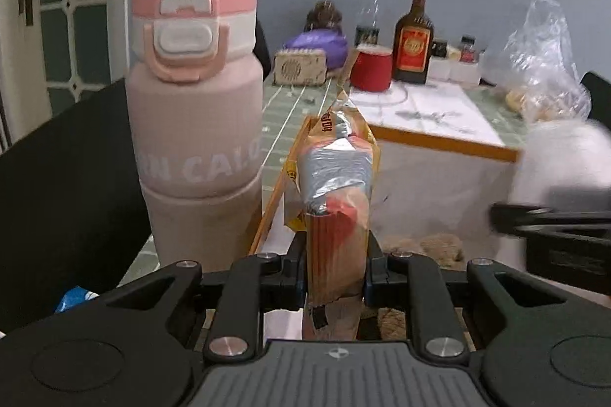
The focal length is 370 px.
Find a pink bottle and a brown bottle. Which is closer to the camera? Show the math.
Pink bottle: pixel (194, 86), depth ≈ 16.0 cm
Brown bottle: pixel (414, 30), depth ≈ 83.2 cm
Comparison: 16.0 < 83.2
Answer: pink bottle
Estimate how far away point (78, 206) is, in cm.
27.4
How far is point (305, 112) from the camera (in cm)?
65.2
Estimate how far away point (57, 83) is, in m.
1.26
